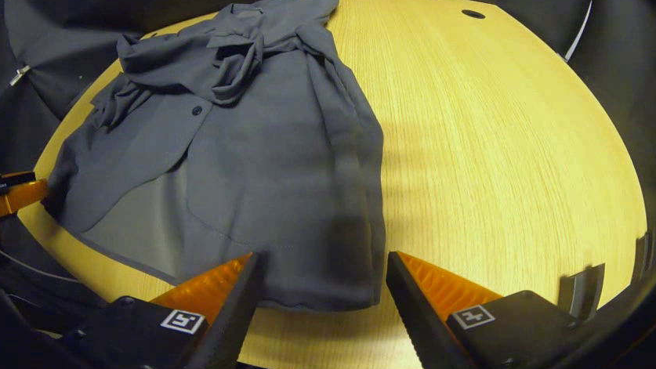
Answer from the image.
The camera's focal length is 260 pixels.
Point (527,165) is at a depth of 0.190 m.
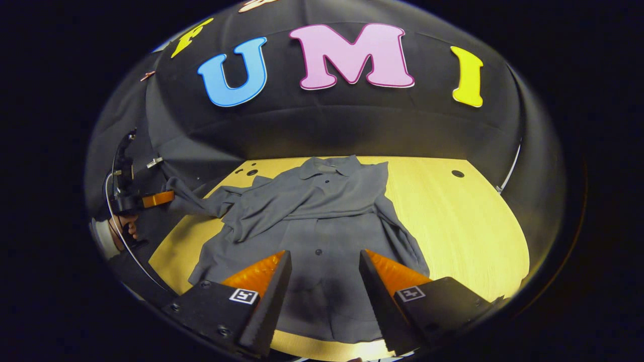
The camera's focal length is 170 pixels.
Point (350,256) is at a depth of 0.280 m.
